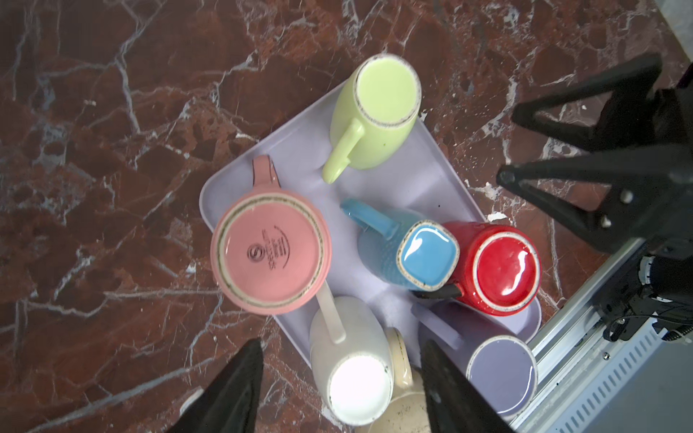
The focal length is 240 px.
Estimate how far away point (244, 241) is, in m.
0.172
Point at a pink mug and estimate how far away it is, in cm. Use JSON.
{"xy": [270, 251], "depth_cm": 17.6}
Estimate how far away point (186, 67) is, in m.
0.280
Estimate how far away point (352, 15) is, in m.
0.307
